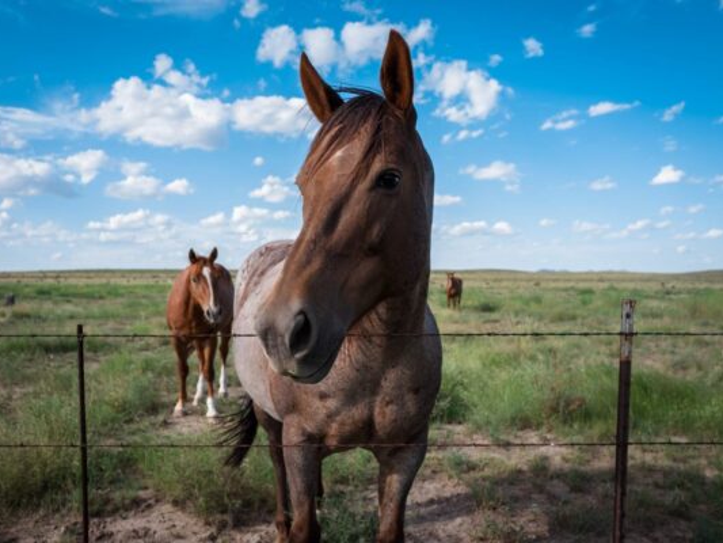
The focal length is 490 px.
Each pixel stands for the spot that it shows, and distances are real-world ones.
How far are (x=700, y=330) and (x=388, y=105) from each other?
15260 mm

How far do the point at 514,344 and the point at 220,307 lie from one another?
609cm

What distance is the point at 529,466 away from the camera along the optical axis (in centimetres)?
478

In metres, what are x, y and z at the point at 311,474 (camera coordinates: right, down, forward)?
(-0.23, 0.93, 2.24)

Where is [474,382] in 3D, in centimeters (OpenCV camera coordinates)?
(161, 158, 706)

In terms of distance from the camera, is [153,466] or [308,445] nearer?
[308,445]

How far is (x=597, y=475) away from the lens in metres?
4.59

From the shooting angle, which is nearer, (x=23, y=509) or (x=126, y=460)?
(x=23, y=509)

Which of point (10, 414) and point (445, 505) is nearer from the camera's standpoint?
point (445, 505)

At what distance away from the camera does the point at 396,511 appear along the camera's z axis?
7.49ft

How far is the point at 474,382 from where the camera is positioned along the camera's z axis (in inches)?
278

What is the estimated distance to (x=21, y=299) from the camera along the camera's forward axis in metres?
25.1

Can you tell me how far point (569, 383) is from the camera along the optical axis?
21.2 ft

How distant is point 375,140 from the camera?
1686mm

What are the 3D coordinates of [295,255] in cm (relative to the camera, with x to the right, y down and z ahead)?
(-21, -5, 157)

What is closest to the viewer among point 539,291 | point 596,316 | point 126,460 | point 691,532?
point 691,532

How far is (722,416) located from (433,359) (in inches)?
190

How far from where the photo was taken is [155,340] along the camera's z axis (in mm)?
12646

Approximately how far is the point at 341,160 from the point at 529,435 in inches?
197

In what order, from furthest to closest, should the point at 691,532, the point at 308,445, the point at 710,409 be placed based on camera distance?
the point at 710,409, the point at 691,532, the point at 308,445

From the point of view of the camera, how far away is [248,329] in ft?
10.8

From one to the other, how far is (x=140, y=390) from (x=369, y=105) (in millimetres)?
6362

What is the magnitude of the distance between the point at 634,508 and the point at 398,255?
11.6 feet
